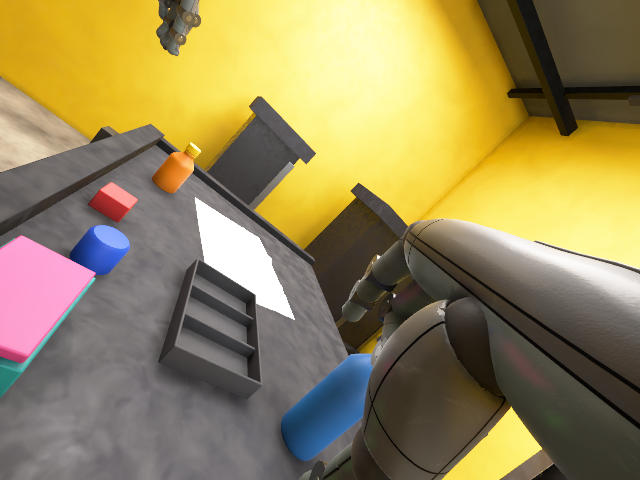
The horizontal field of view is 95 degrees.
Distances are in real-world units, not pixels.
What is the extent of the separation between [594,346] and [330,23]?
2743 mm

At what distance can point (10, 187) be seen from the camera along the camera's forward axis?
34.6 cm

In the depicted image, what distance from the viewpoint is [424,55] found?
2493 millimetres

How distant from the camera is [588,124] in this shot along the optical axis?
8.009 feet

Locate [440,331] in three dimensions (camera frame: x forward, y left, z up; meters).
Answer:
(0.081, -0.033, -0.025)

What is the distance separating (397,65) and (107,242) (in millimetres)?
2720

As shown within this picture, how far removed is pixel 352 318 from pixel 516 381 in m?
0.163

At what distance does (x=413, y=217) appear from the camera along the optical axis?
3173 mm

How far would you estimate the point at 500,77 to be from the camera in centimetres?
273.0

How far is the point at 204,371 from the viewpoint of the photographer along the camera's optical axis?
15.11 inches

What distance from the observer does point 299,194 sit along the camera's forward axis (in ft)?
9.060

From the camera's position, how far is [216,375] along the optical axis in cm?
39.1

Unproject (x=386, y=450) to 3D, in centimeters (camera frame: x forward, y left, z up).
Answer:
(8.8, -2.0, -6.3)

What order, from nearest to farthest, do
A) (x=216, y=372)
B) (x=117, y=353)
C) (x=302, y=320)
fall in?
(x=117, y=353), (x=216, y=372), (x=302, y=320)

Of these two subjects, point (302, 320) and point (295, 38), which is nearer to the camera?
point (302, 320)

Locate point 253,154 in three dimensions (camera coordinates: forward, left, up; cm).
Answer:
(192.3, 43.3, 55.6)

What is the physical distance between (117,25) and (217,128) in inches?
33.40

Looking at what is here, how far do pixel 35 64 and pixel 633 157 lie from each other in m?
4.086

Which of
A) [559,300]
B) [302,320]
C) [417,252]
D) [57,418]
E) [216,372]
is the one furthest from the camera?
[302,320]

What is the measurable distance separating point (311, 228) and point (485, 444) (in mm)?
2069

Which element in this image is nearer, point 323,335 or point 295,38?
point 323,335

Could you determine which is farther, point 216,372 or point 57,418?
point 216,372

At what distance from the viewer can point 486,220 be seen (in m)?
2.581
